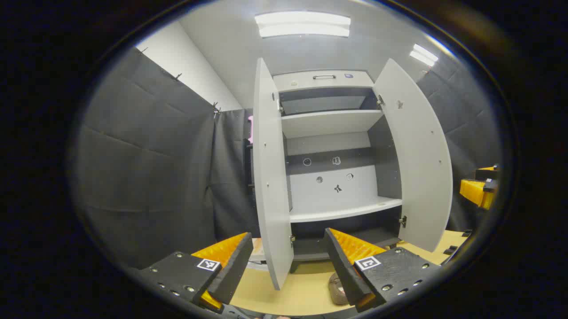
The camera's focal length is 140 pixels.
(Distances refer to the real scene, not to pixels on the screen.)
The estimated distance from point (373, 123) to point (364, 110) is 14.7 cm.
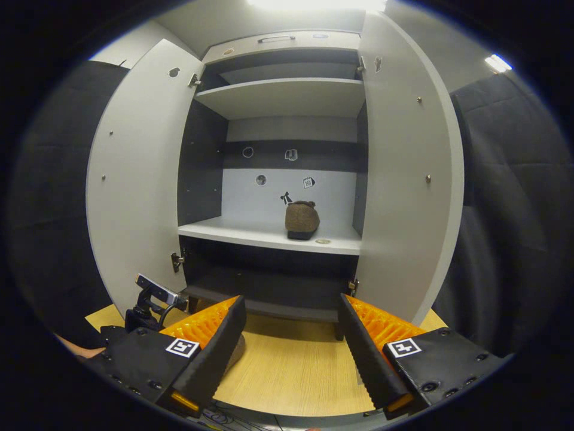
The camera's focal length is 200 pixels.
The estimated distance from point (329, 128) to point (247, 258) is 59.8 cm.
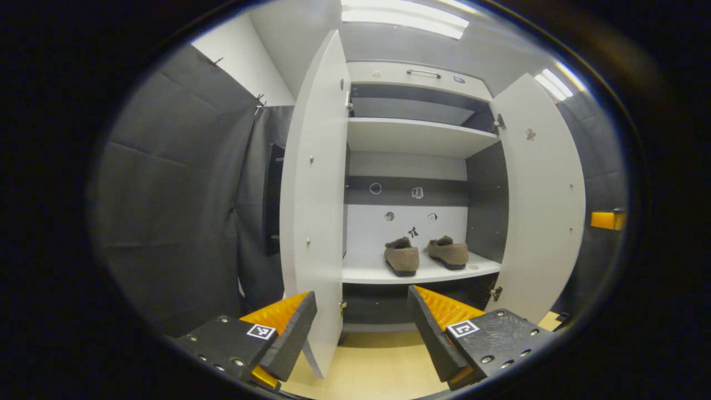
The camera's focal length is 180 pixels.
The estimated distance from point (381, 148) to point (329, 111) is 44.7 cm.
